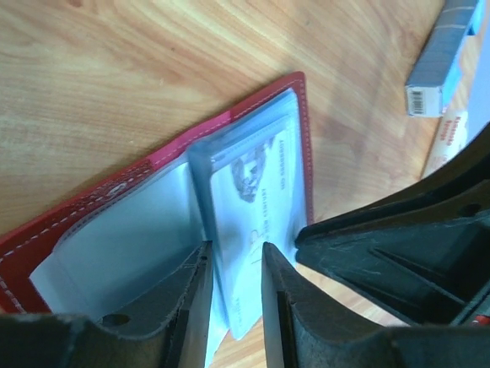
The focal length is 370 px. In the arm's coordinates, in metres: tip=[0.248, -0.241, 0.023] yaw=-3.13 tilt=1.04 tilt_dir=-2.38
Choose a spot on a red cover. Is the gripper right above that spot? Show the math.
Red cover: pixel (8, 261)
Spot straight below the gripper: (227, 246)
Offset right in the picture ~ -0.077 m
Offset up in the picture ~ 0.015 m, after correcting for the viewing angle (in raw pixels, the point is below the landing spot)
Picture right, in the arm's axes = (cos(yaw), sin(yaw)) = (cos(-3.13), sin(-3.13)) = (-1.000, -0.012)
Picture up, in the arm's axes = (-sin(yaw), cos(yaw)) = (0.012, -1.000)
Move = offset right * picture right + offset up * picture up = -0.077 * (-1.000, -0.012) + 0.015 * (0.012, -1.000) = (0.077, -0.014) m
New position = tip + move = (0.248, -0.241) + (0.077, -0.014) = (0.325, -0.255) m
Length of the move = sqrt(0.077**2 + (-0.014)**2) = 0.078 m
Lined up (within 0.02 m)? 0.078 >= 0.02, so no
